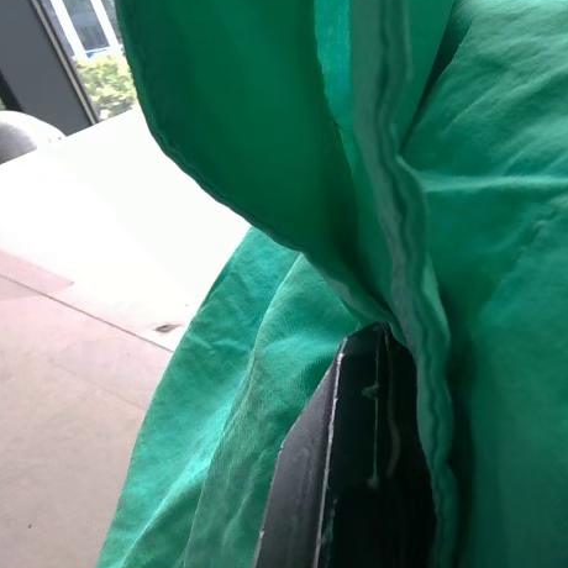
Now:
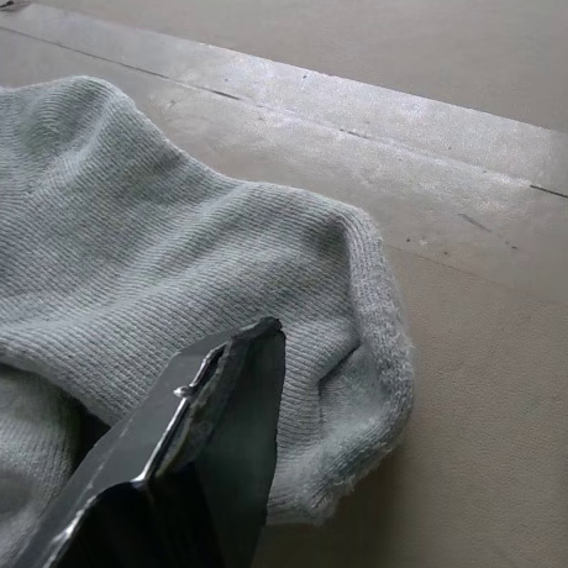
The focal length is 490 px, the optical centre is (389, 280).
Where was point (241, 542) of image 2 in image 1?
on the gripper
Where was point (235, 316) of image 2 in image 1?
out of view
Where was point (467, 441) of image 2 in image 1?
out of view
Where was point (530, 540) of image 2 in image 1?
out of view
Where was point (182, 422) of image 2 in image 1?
on the gripper
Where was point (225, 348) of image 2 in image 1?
on the gripper
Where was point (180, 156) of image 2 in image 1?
hidden
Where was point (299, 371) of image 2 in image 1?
out of view
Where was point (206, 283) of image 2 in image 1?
out of view
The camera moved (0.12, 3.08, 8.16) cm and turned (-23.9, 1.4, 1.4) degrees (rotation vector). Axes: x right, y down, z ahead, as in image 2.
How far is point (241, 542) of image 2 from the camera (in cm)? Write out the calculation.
In image 1: it moves with the camera, so can't triangulate
Depth ≈ 7.1 cm
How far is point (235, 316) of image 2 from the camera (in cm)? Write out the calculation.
In image 1: out of view, so can't triangulate
Depth ≈ 11.2 cm
